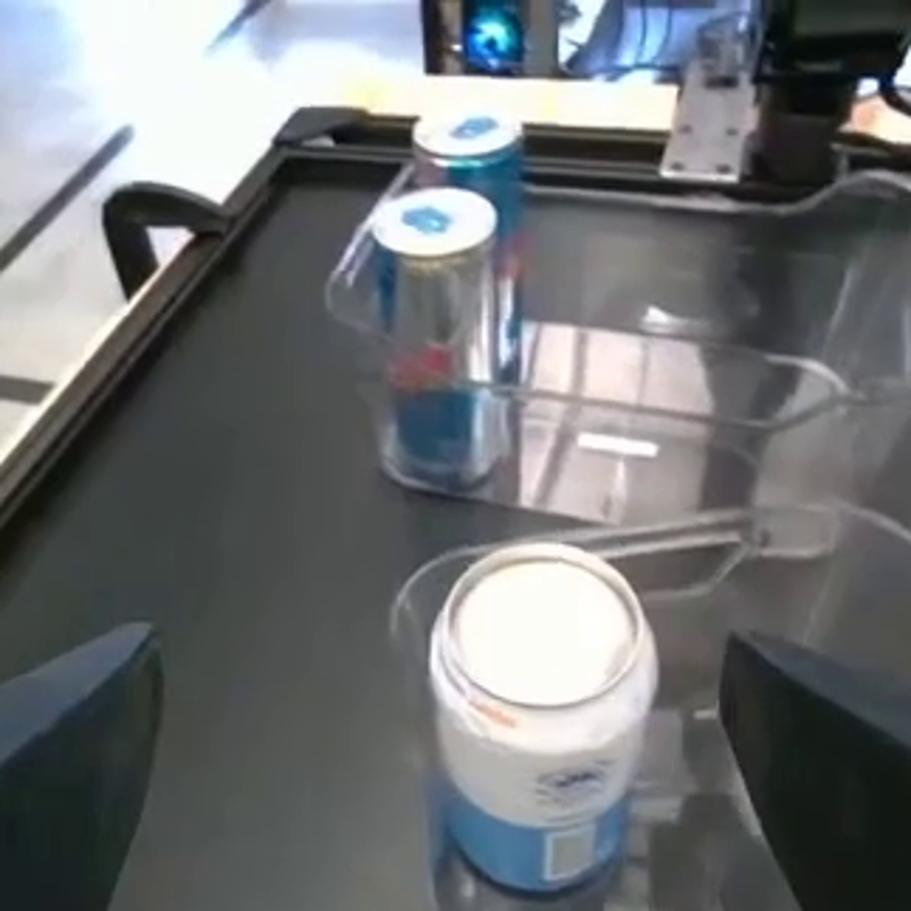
If the silver-white can at (540, 638) and the silver-blue can at (432, 224) were towed in a line straight toward the camera, would the silver-white can at (540, 638) be in front? Yes.
Measuring in pixels up from the bottom edge of the photo, is the silver-white can at (540, 638) at a lesser height than the silver-blue can at (432, 224)? Yes.
